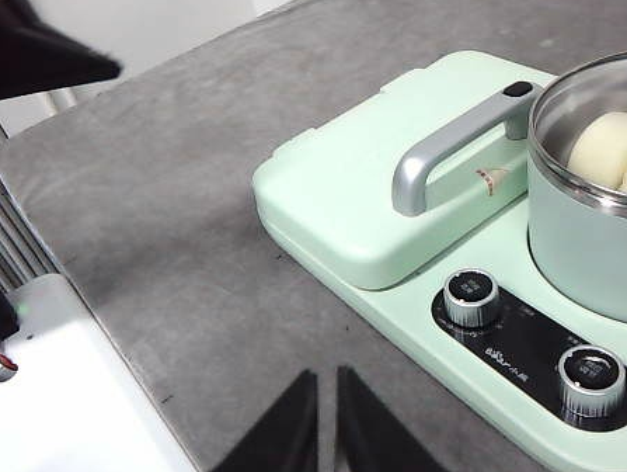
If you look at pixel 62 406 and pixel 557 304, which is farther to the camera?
pixel 62 406

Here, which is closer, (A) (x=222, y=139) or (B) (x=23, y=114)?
(A) (x=222, y=139)

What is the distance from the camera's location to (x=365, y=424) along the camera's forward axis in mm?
96

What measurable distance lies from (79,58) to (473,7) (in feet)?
1.968

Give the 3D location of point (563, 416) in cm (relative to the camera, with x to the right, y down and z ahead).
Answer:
(13.1, 9.5, 33.1)

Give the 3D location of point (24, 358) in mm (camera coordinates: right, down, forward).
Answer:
(-240, 102, 532)

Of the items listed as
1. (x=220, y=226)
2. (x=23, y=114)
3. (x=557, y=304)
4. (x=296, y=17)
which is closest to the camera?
(x=557, y=304)

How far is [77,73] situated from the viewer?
403 mm

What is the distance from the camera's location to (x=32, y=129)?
847 millimetres

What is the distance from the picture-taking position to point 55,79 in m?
0.404

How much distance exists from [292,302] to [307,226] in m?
0.087

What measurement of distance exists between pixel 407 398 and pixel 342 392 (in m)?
0.329

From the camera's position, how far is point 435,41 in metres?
0.792

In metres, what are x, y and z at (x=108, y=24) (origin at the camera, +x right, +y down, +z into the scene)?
(-0.475, -0.490, 1.484)

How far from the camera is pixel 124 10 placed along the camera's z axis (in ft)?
4.870

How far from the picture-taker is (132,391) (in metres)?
0.481

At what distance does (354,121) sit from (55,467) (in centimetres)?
34.5

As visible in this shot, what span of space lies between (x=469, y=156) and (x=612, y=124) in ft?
0.306

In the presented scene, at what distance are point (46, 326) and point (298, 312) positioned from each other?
22.7cm

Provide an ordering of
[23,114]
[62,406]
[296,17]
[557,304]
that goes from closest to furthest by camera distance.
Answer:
[557,304]
[62,406]
[296,17]
[23,114]

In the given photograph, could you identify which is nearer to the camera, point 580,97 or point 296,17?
point 580,97

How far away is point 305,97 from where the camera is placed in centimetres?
75.8

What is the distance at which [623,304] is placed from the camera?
357 millimetres
